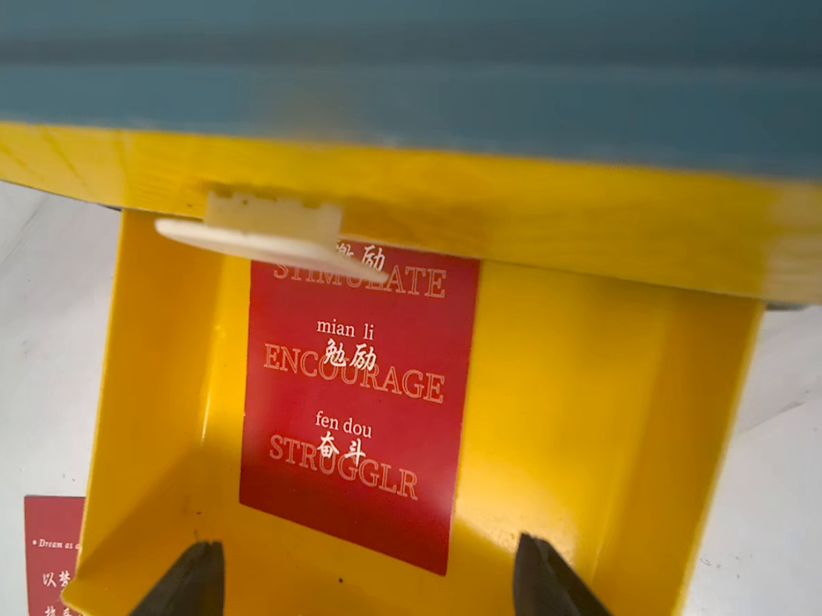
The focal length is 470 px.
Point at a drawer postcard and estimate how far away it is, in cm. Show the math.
Pixel: (354, 405)
Opposite edges: (245, 391), (464, 415)
Span in pixels = sqrt((464 - 245)**2 + (415 - 391)**2) = 220 px
Physical span ~ 9.7 cm
Distance from the camera = focal length * physical span / span in pixels = 470 * 9.7 / 220 = 20.7 cm
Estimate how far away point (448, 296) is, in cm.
18.0
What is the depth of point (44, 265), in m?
0.38
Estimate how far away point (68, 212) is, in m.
0.37
